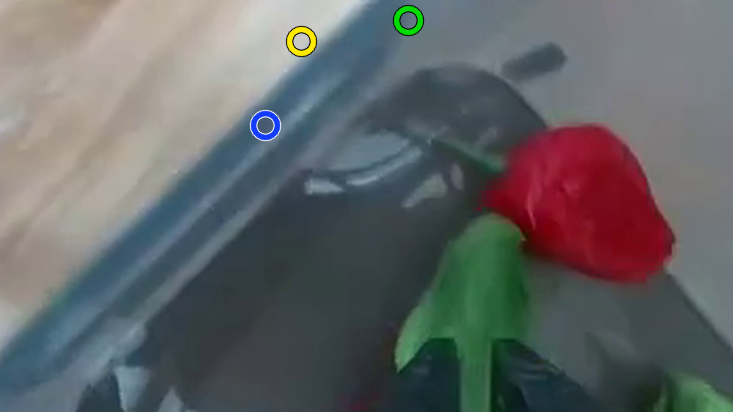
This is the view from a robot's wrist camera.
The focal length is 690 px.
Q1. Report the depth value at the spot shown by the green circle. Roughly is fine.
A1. approx. 144 millimetres

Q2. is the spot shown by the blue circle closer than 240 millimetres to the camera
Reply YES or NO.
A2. YES

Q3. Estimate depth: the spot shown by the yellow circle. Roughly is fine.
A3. approx. 141 millimetres

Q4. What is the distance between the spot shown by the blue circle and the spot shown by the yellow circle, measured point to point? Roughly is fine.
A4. approx. 18 millimetres

